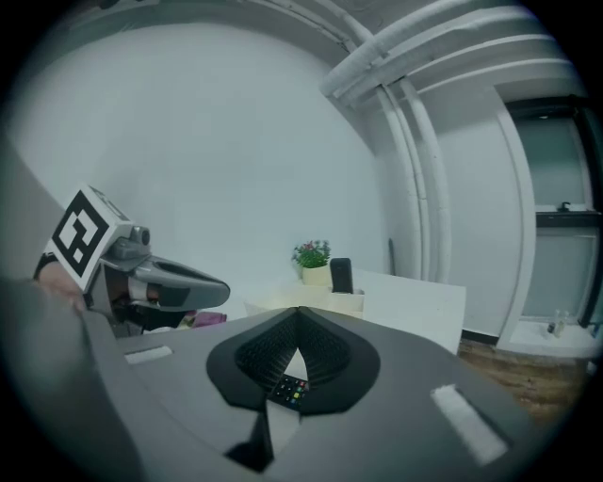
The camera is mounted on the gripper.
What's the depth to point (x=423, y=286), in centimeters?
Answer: Roughly 38.2 cm from the viewpoint.
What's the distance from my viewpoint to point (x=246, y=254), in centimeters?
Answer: 54.0 cm or so.
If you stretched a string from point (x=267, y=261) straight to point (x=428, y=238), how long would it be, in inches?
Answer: About 37.9 in apart.
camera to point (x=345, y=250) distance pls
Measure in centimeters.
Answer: Its depth is about 84.0 cm.
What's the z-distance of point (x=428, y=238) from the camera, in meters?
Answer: Its depth is about 0.724 m.
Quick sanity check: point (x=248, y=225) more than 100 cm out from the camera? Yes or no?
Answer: No.
